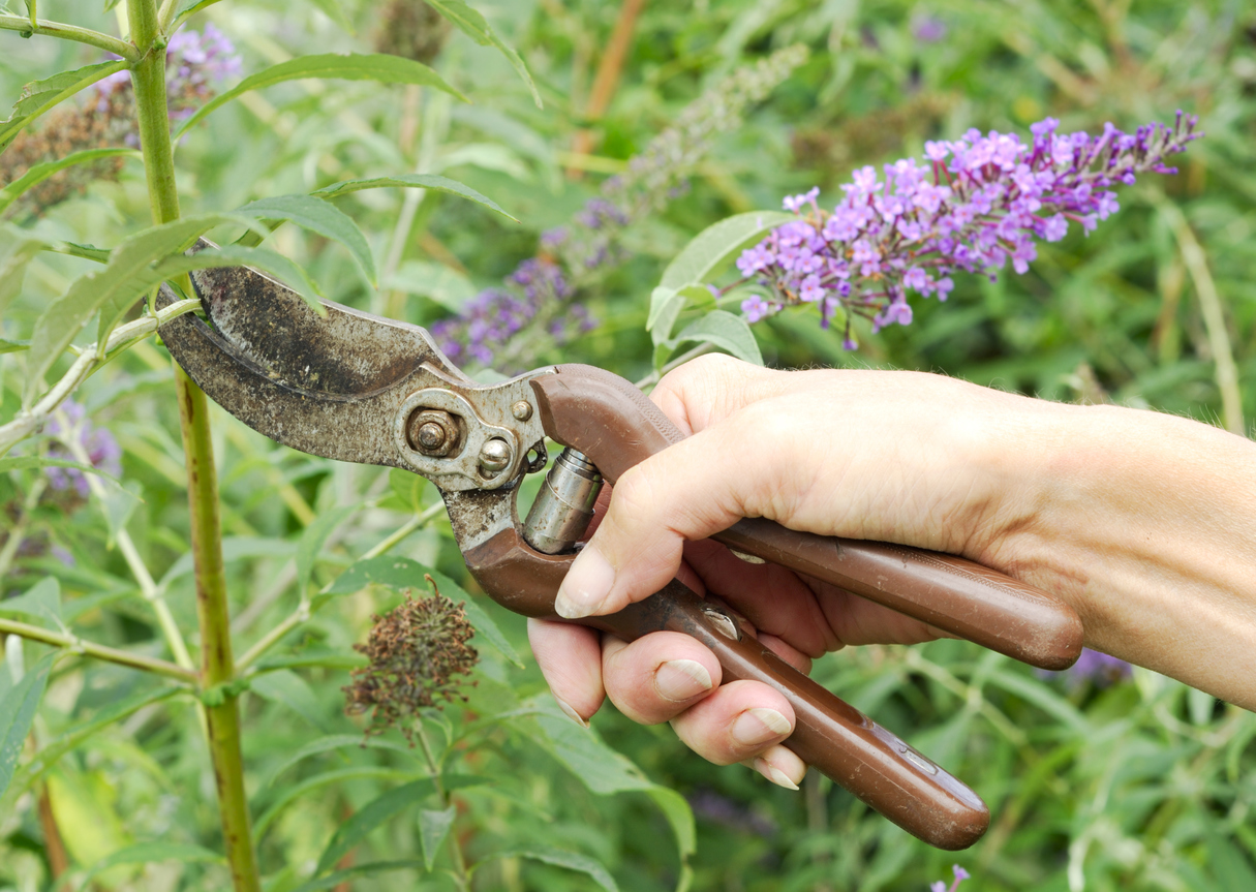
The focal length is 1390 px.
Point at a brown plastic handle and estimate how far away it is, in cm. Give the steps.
Location: (818, 557)
Endpoints: (531, 383), (1074, 658)
Span in pixels = √((1074 - 531)² + (658 - 383)²) = 609 px
Physical span ≈ 13.0 cm
Distance from the camera = focal length × physical span / span in pixels = 1390 × 13.0 / 609 = 29.7 cm
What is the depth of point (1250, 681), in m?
0.318
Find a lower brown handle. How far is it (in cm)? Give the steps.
Location: (828, 729)
Endpoints: (643, 601), (979, 838)
Span in pixels = √((979 - 643)² + (838 - 601)²) = 411 px
Physical span ≈ 8.8 cm
Distance from the camera = focal length × physical span / span in pixels = 1390 × 8.8 / 411 = 29.8 cm
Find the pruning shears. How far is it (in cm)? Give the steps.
Location: (600, 443)
Endpoints: (165, 293), (1070, 664)
Span in pixels = √((1070 - 165)² + (664 - 293)²) = 978 px
Physical span ≈ 21.1 cm
Distance from the camera = focal length × physical span / span in pixels = 1390 × 21.1 / 978 = 30.0 cm
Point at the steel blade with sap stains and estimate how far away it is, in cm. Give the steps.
Location: (337, 379)
Endpoints: (159, 301), (525, 451)
Span in pixels = √((525 - 159)² + (451 - 301)²) = 396 px
Physical span ≈ 8.5 cm
Distance from the camera = focal length × physical span / span in pixels = 1390 × 8.5 / 396 = 29.8 cm
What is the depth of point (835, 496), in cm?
29.5
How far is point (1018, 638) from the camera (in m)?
0.283
